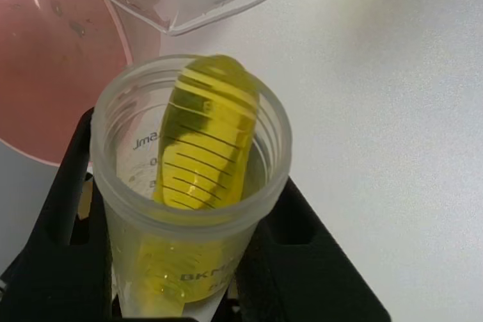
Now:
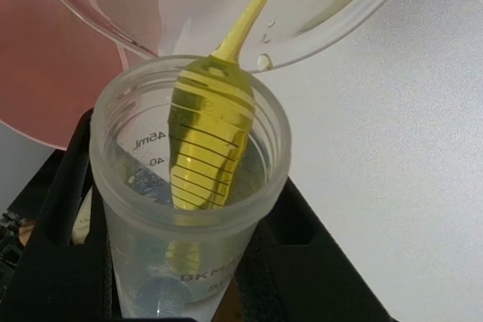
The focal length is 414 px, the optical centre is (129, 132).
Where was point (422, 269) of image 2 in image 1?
[440, 295]
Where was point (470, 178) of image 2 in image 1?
[472, 181]
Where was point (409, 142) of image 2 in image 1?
[406, 148]
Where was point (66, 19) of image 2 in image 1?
[71, 48]
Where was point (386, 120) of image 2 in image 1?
[381, 126]
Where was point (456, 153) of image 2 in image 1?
[454, 156]
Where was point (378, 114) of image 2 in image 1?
[373, 121]
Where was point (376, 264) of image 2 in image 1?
[392, 294]
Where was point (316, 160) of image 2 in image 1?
[319, 178]
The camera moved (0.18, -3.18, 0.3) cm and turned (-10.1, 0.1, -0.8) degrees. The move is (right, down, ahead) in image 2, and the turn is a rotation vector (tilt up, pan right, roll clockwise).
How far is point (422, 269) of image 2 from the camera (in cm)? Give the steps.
Same point in image 1: (440, 295)
Lens distortion: small
Corrected for the turn = (440, 295) rotated by (10.1, -0.1, 0.8) degrees = (421, 219)
Parallax in y = 219 - 269 = -50 px
Pixels from centre = 219 - 132 = 87 px
Depth = (focal length * move down - pixels from centre * move ahead) / parallax = (414 * (-3.18) - 87 * 0.3) / (-50) = (-1316.52 - 26.1) / (-50) = -1342.62 / (-50) = 26.9 cm
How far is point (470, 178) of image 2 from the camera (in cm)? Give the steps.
Same point in image 1: (472, 181)
Lens distortion: small
Corrected for the turn = (472, 181) rotated by (10.1, -0.1, 0.8) degrees = (468, 112)
Parallax in y = 112 - 178 = -66 px
Pixels from centre = 112 - 132 = -20 px
Depth = (focal length * move down - pixels from centre * move ahead) / parallax = (414 * (-3.18) - (-20) * 0.3) / (-66) = (-1316.52 - (-6)) / (-66) = -1310.52 / (-66) = 19.9 cm
